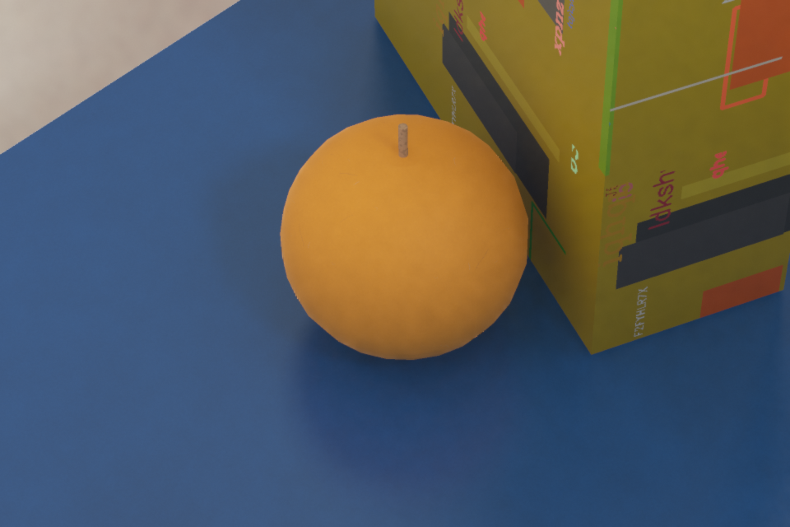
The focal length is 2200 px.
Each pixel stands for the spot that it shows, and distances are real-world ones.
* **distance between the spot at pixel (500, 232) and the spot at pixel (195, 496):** 11 centimetres.
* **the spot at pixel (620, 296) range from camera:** 60 centimetres.
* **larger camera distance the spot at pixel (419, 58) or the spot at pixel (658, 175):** The spot at pixel (419, 58).
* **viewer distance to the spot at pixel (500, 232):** 58 centimetres.
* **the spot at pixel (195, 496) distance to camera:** 58 centimetres.
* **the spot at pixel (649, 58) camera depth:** 54 centimetres.
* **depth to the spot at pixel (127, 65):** 90 centimetres.
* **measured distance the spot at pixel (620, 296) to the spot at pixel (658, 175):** 4 centimetres.
